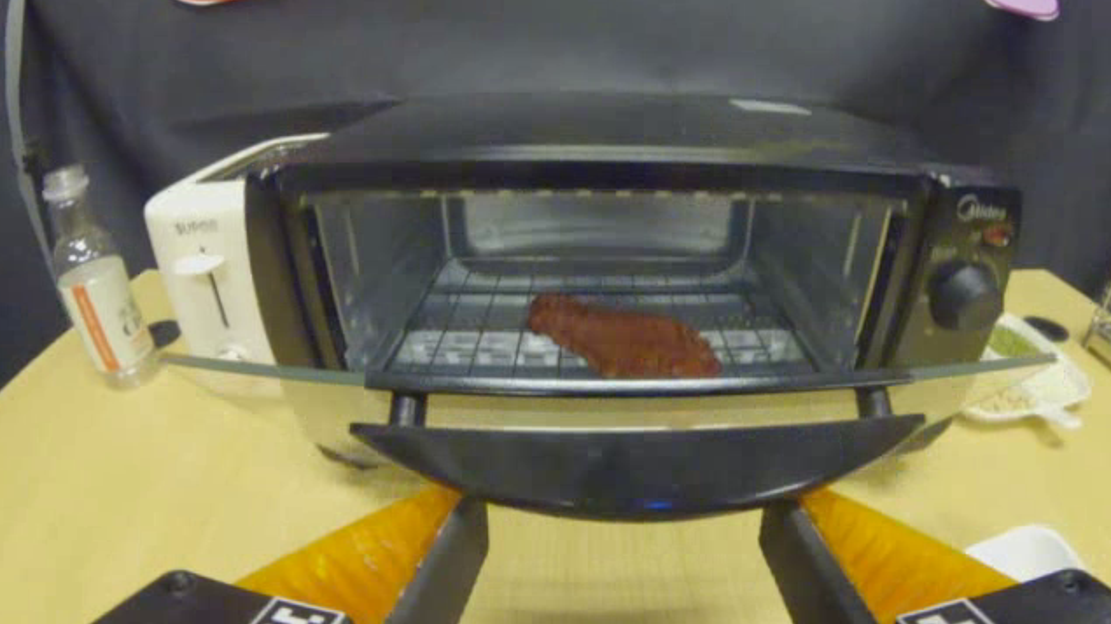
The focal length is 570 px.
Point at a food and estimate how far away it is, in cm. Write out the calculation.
Pixel: (635, 345)
Edge pixels: (527, 323), (717, 364)
Span in the image = √((717 - 527)² + (364 - 323)²) = 194 px
Actual span ≈ 11.6 cm
Depth = focal length × actual span / span in the image = 570 × 11.6 / 194 = 34.1 cm
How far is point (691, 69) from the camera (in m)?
0.55
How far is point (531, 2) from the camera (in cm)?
50.8
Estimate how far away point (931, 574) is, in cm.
8.2
